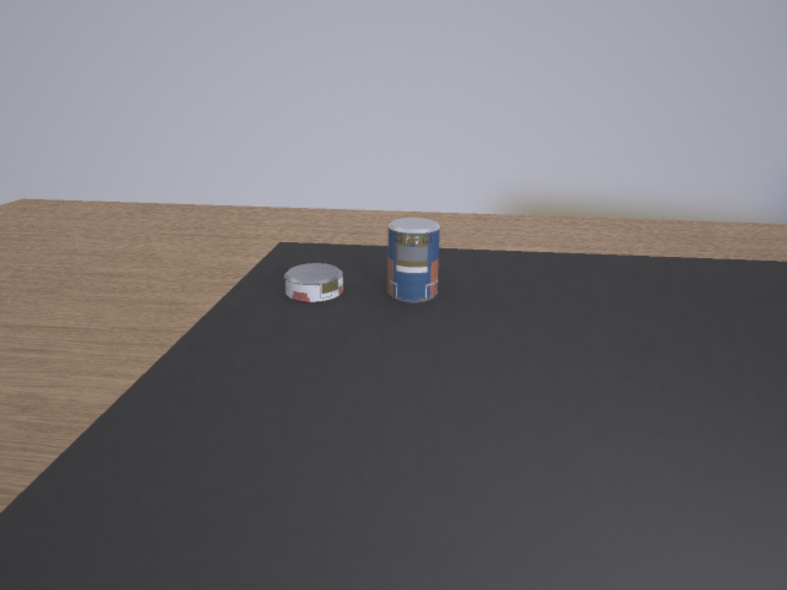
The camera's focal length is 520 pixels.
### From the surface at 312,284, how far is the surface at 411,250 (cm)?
15

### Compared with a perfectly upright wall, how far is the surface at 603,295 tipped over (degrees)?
90

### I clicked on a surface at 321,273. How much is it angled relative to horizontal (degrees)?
1

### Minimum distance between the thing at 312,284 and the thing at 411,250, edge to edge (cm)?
7

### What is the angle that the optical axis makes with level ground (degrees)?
23

